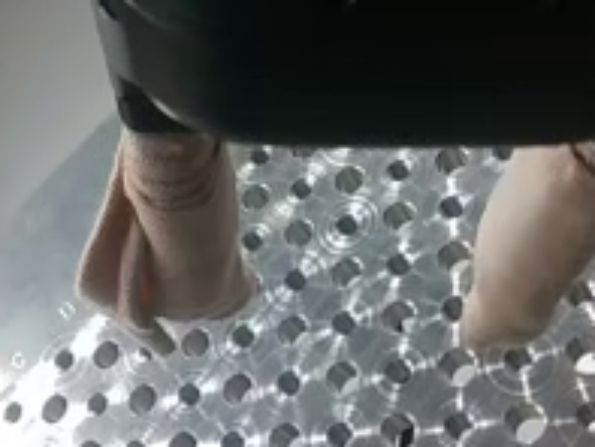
How far back from the lens is the spot at pixel (403,164) (centimeters)? A rough figure will do. About 24 cm from the camera.
I'm trying to figure out if the spot at pixel (52,185) or the spot at pixel (412,255) is closer to the camera. Which? The spot at pixel (412,255) is nearer.
distance camera the spot at pixel (439,170)
Measure in centimeters. A rough figure will do. Depth: 24 cm.
Determine whether the spot at pixel (49,318) is positioned at a distance of less than 10 cm from the camera. Return a boolean. False
The spot at pixel (348,315): more than 11 cm from the lens or not? Return a boolean. True
Has the spot at pixel (19,134) got more than 300 cm of space between it and the camera? Return a boolean. False
